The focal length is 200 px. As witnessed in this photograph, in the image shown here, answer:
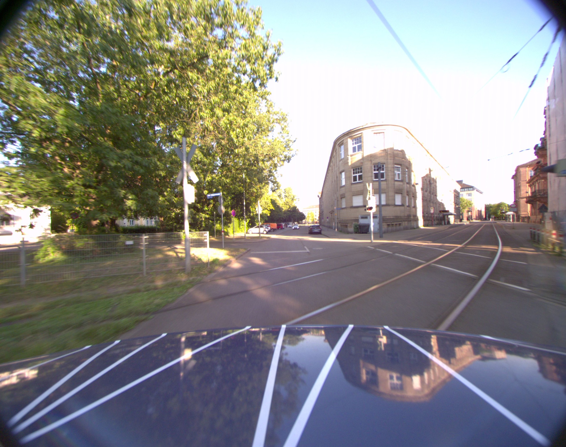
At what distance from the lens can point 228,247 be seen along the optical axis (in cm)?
1501

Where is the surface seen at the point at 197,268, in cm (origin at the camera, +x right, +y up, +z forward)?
(-320, -159, 734)

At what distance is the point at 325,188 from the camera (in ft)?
240

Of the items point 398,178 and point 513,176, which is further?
point 513,176

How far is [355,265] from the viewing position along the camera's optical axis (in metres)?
7.67

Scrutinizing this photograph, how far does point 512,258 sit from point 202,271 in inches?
486

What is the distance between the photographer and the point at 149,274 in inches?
262

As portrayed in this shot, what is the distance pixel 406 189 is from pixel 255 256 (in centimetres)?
2920

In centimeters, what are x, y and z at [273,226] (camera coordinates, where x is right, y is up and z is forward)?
(-249, -4, 4557)

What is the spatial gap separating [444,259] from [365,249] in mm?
3882

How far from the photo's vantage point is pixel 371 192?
95.3ft

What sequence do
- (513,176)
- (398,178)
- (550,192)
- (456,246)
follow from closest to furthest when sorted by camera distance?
1. (456,246)
2. (550,192)
3. (398,178)
4. (513,176)

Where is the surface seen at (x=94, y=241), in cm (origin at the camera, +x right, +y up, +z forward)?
(-869, -71, 913)

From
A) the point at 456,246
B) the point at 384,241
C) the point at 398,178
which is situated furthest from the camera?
the point at 398,178

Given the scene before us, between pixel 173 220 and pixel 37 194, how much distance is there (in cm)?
1519

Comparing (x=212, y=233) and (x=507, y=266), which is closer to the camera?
(x=507, y=266)

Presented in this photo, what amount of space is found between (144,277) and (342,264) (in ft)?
22.8

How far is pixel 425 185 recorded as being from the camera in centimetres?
3923

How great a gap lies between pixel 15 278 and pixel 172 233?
44.8 feet

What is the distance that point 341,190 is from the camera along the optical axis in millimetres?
33600

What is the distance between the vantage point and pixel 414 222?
3271 centimetres

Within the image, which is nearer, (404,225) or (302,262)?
(302,262)

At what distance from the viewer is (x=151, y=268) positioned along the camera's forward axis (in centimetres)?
745
